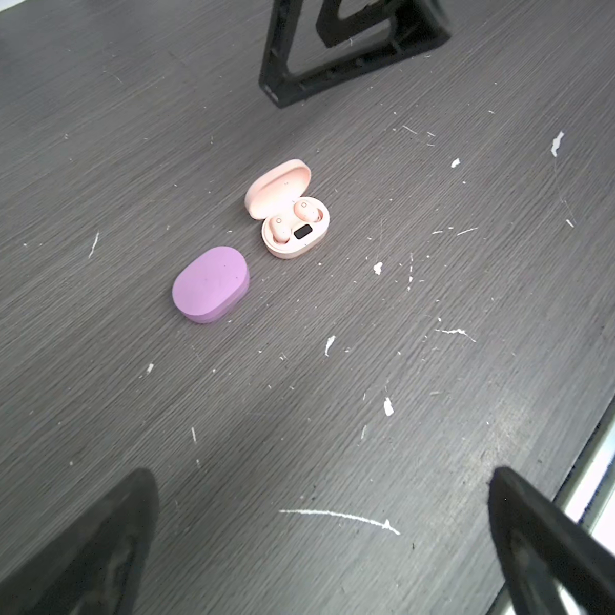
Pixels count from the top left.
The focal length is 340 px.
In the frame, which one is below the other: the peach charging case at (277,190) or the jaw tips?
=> The jaw tips.
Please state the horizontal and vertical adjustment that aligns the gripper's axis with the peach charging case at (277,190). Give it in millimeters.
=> left 30 and up 32
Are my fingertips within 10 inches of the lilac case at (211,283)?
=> Yes.
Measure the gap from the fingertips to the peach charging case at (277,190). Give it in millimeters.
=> 228
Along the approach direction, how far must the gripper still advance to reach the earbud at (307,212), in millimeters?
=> 222
